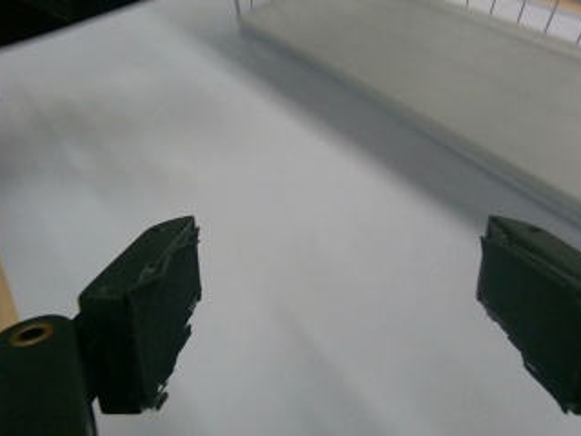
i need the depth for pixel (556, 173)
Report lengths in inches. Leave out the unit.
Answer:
9
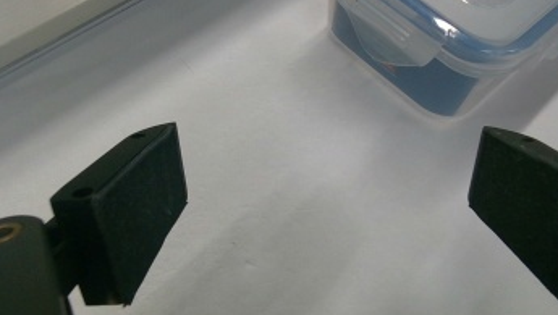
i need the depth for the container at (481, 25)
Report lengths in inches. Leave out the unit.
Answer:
4
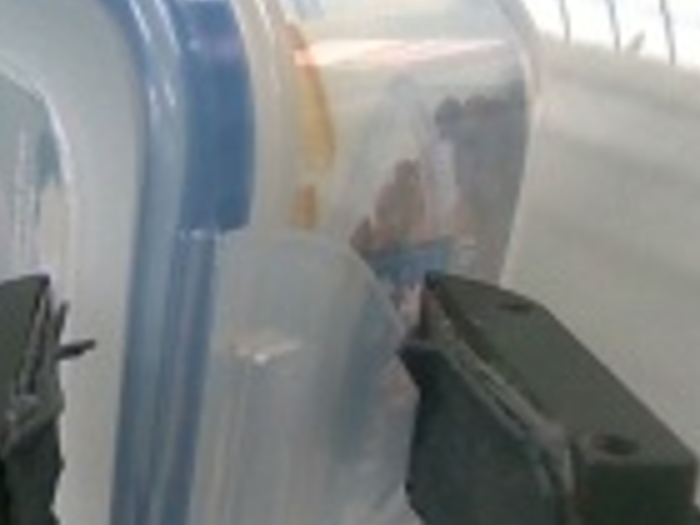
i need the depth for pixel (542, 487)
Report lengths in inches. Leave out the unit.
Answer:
3
